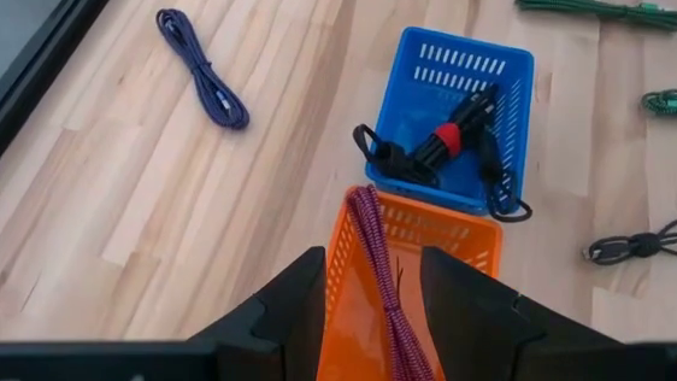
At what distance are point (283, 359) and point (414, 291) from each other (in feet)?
0.86

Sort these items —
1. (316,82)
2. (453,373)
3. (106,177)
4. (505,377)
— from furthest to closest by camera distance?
(316,82), (106,177), (453,373), (505,377)

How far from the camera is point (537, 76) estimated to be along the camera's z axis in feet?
1.30

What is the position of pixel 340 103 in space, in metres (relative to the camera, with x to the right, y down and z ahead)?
(0.002, -0.084, 0.380)

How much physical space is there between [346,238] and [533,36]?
311 mm

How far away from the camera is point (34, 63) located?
14.86 inches

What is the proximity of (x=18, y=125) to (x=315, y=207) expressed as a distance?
291mm

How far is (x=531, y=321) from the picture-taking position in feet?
0.21

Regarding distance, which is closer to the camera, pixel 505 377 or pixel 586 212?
pixel 505 377

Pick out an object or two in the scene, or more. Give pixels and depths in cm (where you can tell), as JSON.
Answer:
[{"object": "red-purple braided cable", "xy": [381, 268]}, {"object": "orange basket", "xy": [435, 239]}, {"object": "blue basket", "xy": [500, 81], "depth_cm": 35.8}]

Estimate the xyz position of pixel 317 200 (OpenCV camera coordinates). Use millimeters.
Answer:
(-18, 9, 339)

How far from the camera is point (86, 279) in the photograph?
1.021 ft

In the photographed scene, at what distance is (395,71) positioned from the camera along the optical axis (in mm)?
322

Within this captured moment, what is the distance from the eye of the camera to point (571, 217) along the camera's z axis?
1.097 ft

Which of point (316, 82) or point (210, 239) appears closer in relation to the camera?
point (210, 239)

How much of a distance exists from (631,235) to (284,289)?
1.138 feet

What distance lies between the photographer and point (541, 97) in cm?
38.5

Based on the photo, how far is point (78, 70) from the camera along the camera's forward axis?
39.4 cm
